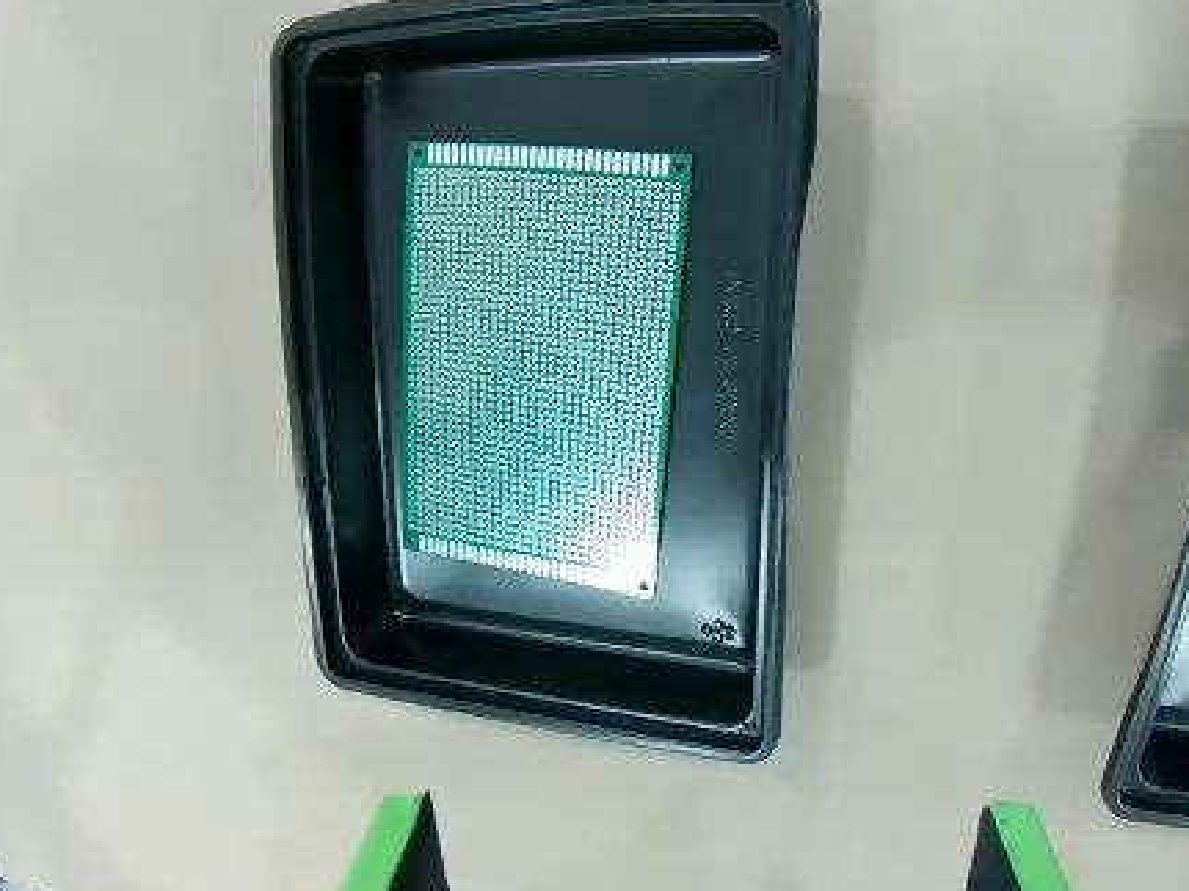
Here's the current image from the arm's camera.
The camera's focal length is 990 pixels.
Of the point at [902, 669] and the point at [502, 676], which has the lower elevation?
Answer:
It's the point at [902, 669].
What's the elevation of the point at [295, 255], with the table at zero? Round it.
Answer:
Its height is 0.03 m.
